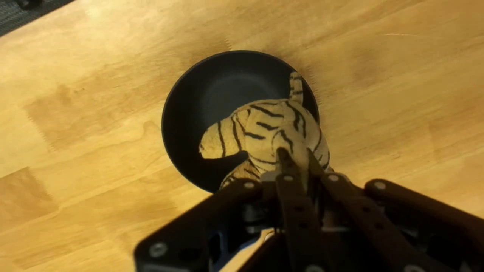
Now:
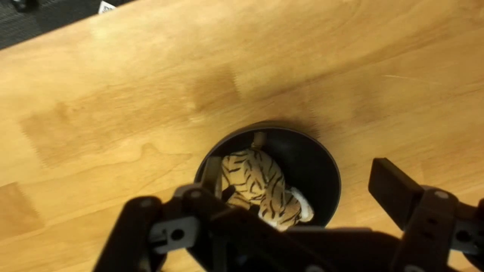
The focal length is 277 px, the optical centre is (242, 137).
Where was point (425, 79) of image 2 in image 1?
[428, 35]
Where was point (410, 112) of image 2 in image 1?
[413, 71]
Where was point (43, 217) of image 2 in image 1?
[56, 200]
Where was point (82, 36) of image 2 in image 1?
[76, 16]
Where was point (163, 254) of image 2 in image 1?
on the gripper
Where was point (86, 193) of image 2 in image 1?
[95, 174]
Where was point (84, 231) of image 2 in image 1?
[96, 212]
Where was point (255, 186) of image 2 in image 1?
moved
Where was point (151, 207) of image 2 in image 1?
on the gripper
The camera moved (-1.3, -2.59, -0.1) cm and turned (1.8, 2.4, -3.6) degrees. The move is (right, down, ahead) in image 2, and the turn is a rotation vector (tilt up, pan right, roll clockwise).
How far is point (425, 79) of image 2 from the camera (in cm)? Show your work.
Match in image 1: (428, 35)
Lens distortion: small
Corrected for the turn = (428, 35) rotated by (-1.8, -2.4, 3.6) degrees = (415, 58)
Shift in y = 58 - 79 = -21 px
Pixels from centre = 58 - 137 = -79 px
Depth = (focal length * move down - pixels from centre * move ahead) / shift = (277 * (-2.59) - (-79) * (-0.1)) / (-21) = (-717.43 - 7.9) / (-21) = -725.33 / (-21) = 34.5 cm
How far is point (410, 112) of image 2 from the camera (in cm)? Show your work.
Match in image 1: (413, 71)
Lens distortion: small
Corrected for the turn = (413, 71) rotated by (-1.8, -2.4, 3.6) degrees = (400, 92)
Shift in y = 92 - 112 = -20 px
Pixels from centre = 92 - 137 = -45 px
Depth = (focal length * move down - pixels from centre * move ahead) / shift = (277 * (-2.59) - (-45) * (-0.1)) / (-20) = (-717.43 - 4.5) / (-20) = -721.93 / (-20) = 36.1 cm
